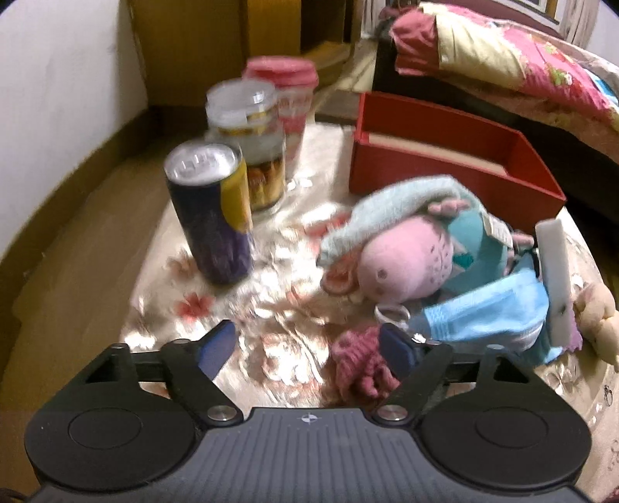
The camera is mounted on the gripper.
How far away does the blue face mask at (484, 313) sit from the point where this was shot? 0.144m.
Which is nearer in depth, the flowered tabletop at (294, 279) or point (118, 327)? The flowered tabletop at (294, 279).
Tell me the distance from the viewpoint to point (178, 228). 0.278m.
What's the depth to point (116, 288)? 0.546m.
